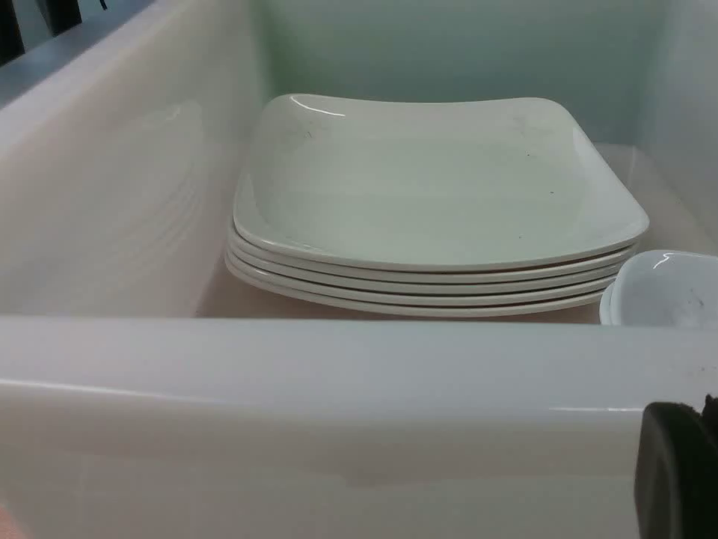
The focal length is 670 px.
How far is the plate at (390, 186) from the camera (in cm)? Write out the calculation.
Physical size ≈ 23.5 cm
Edge pixels: (240, 181), (623, 186)
Apparent size = sqrt((623 - 240)^2 + (186 - 181)^2) = 383 px
Depth = focal length * physical size / apparent size = 670 * 23.5 / 383 = 41.1 cm
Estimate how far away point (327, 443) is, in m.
0.147
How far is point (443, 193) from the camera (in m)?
0.442
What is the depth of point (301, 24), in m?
0.567
